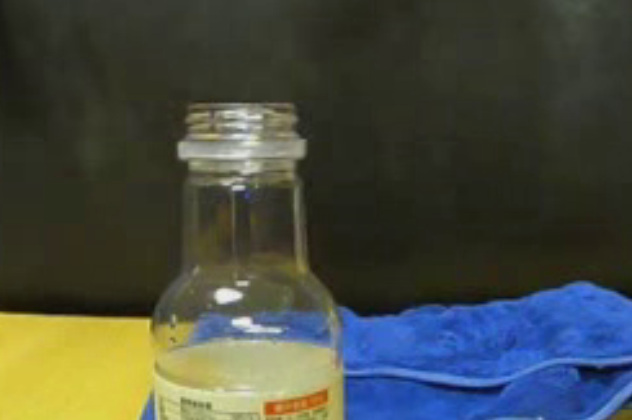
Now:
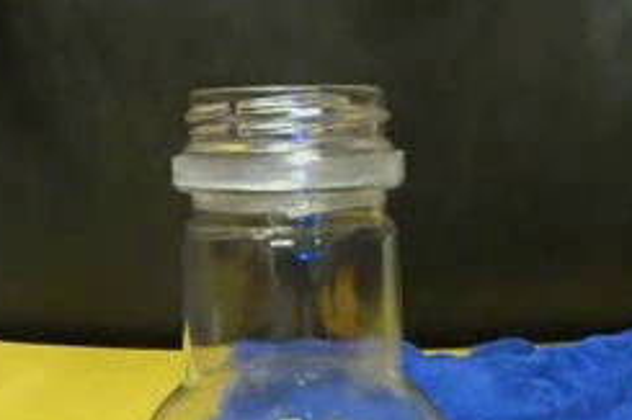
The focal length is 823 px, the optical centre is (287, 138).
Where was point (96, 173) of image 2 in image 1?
[87, 170]
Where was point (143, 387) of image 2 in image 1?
[126, 342]
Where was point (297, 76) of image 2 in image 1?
[254, 89]
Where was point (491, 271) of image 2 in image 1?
[424, 252]
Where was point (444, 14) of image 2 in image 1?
[378, 35]
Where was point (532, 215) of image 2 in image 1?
[451, 202]
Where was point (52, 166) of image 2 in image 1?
[48, 160]
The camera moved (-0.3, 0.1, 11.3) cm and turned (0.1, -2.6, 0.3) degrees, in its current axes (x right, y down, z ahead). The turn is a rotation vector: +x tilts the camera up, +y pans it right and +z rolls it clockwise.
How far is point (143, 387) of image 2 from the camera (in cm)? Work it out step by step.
Match in image 1: (126, 342)
Lens distortion: too large to triangulate
Depth ≈ 51.6 cm
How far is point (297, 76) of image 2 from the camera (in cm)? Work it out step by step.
Match in image 1: (254, 89)
Lens distortion: too large to triangulate
Depth ≈ 54.9 cm
